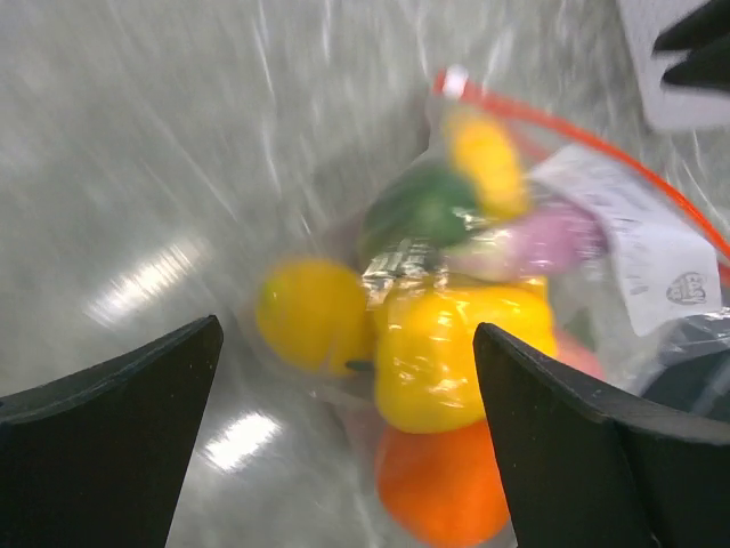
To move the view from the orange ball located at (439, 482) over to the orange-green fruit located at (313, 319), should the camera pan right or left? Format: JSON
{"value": "left"}
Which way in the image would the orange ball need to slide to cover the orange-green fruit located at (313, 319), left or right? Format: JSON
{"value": "left"}
